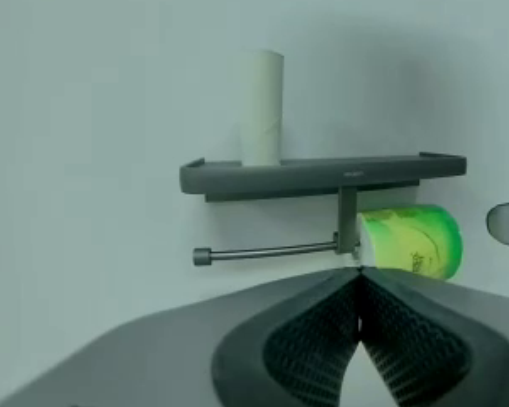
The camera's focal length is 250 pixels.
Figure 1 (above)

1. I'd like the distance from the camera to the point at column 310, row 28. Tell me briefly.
Around 261 mm.
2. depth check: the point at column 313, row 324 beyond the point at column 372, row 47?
no
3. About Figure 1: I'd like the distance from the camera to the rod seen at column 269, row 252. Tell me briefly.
About 254 mm from the camera.
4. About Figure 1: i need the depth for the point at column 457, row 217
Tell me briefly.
About 317 mm from the camera.
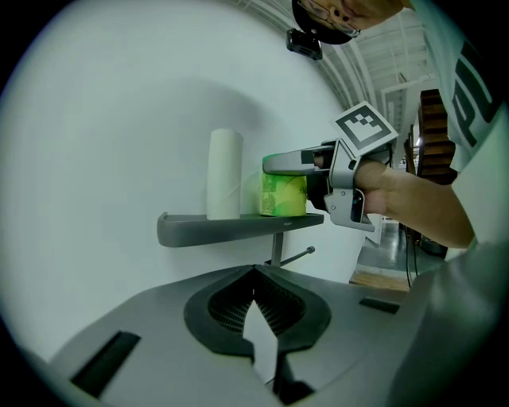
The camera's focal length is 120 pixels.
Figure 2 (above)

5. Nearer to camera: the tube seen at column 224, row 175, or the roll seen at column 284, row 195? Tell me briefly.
The nearer one is the tube.
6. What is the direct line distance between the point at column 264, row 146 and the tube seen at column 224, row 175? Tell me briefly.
That's roughly 182 mm.
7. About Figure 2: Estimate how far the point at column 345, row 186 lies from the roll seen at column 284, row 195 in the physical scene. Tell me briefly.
About 86 mm, straight-line.
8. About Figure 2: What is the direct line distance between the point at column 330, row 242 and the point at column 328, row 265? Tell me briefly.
Around 118 mm.
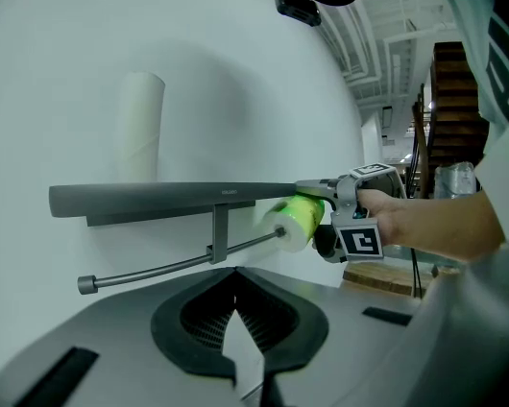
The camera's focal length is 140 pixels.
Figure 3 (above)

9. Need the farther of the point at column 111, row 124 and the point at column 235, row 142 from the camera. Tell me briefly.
The point at column 235, row 142 sits farther back.
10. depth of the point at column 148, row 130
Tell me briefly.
It's roughly 90 mm from the lens.
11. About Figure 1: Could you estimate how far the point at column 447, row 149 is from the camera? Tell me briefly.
293 mm or so.
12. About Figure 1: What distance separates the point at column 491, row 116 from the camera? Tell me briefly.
Looks like 274 mm.
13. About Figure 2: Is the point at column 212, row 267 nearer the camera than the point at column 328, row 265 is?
yes
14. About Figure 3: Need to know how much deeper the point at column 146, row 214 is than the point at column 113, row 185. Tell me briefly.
Estimated 88 mm.
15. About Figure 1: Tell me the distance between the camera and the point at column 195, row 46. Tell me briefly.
273 mm, roughly.
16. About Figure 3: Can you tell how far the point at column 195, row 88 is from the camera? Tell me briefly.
The point at column 195, row 88 sits about 180 mm away.
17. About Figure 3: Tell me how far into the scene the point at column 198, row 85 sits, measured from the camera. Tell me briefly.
Roughly 182 mm from the viewpoint.
